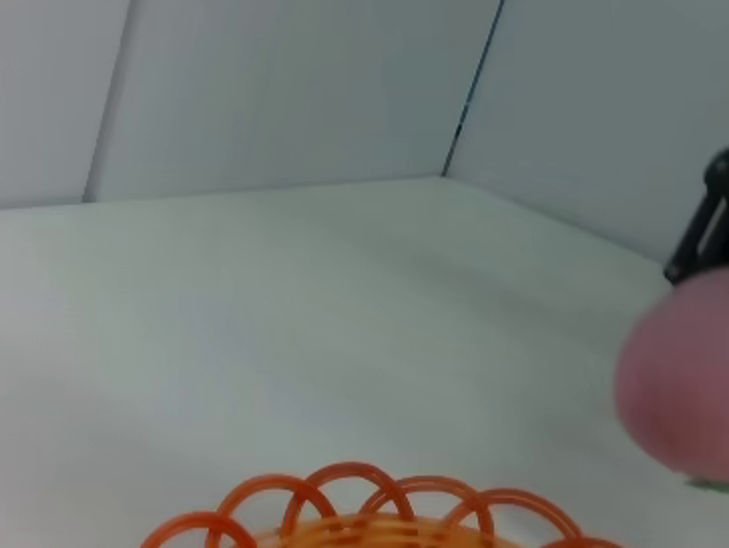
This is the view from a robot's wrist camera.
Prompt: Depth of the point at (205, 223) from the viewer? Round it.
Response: 63 centimeters

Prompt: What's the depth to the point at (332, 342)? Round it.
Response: 53 centimeters

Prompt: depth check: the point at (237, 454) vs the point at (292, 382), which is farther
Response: the point at (292, 382)

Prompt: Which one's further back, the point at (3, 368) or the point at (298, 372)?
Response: the point at (298, 372)

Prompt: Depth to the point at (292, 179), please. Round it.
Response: 74 centimeters

